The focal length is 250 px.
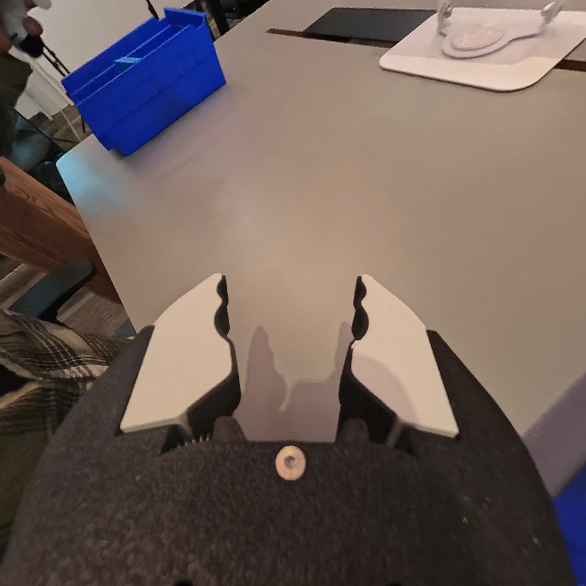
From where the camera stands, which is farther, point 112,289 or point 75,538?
point 112,289

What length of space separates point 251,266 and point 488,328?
9.25 inches

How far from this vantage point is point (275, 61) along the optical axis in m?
0.509

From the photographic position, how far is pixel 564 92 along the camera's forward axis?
0.276m

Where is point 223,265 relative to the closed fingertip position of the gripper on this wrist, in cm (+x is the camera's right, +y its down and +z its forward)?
(-8.6, -2.4, 16.2)

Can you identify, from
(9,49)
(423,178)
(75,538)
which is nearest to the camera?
(75,538)

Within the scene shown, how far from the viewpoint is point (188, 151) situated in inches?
17.78

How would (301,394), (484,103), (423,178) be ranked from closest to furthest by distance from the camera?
(301,394) < (423,178) < (484,103)

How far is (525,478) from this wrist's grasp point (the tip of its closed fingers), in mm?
115

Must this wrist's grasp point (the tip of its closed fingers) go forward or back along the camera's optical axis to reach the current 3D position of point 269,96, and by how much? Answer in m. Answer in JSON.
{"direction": "forward", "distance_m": 0.312}

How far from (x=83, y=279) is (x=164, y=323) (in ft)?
1.704

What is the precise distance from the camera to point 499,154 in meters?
0.265

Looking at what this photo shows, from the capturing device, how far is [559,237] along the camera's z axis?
0.696 feet

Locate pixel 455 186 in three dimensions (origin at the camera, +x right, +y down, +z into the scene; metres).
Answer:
(0.174, -0.115, 0.263)

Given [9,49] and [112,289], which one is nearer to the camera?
[9,49]

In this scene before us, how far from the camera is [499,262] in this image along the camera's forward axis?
0.217 metres

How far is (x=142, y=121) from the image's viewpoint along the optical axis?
19.00 inches

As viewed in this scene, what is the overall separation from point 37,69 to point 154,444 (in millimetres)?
4946

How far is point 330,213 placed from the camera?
0.294 meters

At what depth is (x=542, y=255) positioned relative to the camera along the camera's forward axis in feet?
0.688

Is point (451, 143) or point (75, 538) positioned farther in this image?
point (451, 143)

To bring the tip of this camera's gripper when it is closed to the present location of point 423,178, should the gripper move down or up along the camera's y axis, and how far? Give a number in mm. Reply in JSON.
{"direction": "up", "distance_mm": 121}

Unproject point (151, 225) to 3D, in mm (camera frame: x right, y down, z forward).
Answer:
(-220, -105, 383)

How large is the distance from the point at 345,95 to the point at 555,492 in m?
0.504

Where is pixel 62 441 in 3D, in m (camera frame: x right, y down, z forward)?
(-0.052, 0.033, 0.055)

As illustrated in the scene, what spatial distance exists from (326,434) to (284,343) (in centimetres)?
8.5

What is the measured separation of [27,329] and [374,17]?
0.757 meters
